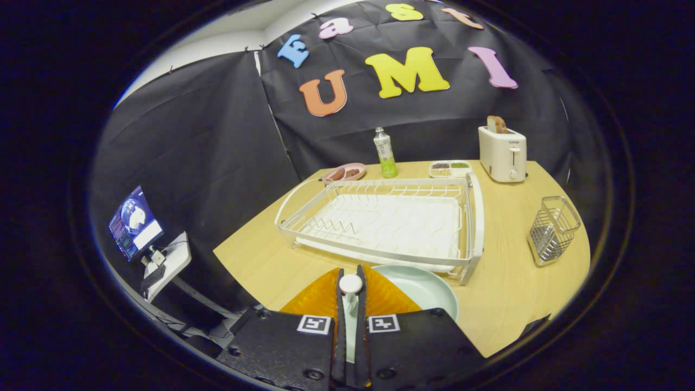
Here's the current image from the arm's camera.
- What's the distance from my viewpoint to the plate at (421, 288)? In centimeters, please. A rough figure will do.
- Approximately 21 cm.
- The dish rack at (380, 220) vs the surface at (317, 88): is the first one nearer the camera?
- yes
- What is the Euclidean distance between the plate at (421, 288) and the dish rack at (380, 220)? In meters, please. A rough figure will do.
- roughly 0.22 m
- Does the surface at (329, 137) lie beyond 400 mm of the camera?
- yes
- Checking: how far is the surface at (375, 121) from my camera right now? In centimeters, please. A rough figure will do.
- I'd estimate 78 cm.
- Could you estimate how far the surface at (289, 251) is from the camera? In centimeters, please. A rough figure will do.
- It's roughly 40 cm from the lens.
